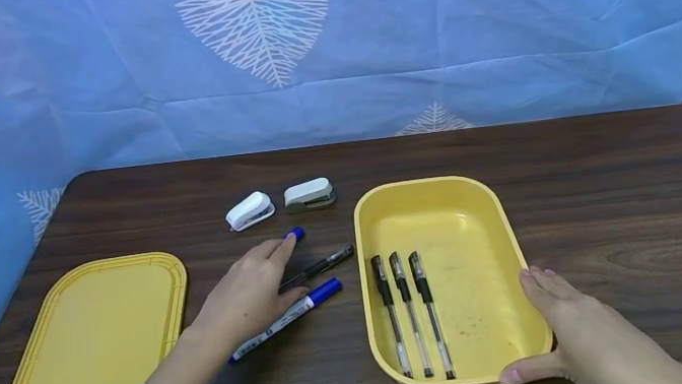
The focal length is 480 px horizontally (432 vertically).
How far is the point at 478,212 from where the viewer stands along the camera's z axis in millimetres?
601

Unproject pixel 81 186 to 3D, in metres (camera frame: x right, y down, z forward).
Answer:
(-0.379, -0.010, 0.716)

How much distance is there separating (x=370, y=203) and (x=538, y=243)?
0.207m

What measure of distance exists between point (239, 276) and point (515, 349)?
283 millimetres

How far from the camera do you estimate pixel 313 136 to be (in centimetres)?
70.4

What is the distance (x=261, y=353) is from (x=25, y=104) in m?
0.445

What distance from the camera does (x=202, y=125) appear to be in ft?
2.190

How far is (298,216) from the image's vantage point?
0.661m

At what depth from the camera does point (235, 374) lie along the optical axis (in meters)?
0.524

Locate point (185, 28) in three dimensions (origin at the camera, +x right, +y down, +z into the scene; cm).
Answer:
(-17.7, -20.6, 53.2)

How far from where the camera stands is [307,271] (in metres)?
0.585

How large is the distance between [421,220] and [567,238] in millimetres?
171

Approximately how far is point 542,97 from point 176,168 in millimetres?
535

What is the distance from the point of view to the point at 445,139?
2.317 feet

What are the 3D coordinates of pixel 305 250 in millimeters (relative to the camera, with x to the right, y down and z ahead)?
(-44, 78, 610)

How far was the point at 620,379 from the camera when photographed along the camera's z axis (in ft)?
1.134

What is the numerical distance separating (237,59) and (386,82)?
193 millimetres

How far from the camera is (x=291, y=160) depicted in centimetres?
71.1
